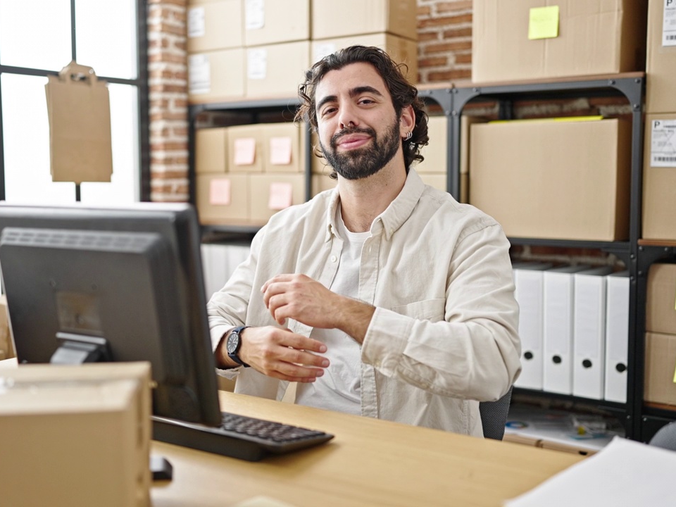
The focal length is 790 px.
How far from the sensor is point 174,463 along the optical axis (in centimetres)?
113

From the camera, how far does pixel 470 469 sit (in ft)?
3.62

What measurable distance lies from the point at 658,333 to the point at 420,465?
1.76m

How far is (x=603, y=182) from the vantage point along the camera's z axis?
2.64 m

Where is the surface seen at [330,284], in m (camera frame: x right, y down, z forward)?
(-0.02, 0.07, 1.79)

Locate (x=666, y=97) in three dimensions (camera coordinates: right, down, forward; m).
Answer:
(1.03, -0.49, 2.55)

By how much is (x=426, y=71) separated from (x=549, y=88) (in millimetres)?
787

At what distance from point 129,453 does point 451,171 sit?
2282 millimetres

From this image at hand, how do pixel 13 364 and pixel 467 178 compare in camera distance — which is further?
pixel 467 178

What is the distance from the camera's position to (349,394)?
5.46 ft

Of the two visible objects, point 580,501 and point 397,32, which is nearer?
point 580,501

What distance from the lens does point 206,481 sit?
106 centimetres

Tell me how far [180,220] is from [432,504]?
46 cm

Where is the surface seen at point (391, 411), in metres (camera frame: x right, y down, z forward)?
(0.11, 0.32, 1.62)

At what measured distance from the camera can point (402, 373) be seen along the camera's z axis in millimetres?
1398

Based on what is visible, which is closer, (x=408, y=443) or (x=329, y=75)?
(x=408, y=443)

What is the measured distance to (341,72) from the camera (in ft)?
6.41

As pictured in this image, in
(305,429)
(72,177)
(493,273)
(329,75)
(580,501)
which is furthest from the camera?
(72,177)

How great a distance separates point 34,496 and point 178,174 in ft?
9.38

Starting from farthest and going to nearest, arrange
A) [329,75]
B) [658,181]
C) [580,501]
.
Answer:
[658,181] → [329,75] → [580,501]

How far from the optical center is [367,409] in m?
1.63

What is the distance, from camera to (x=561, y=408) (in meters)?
3.25

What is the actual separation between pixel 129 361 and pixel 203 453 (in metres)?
0.24
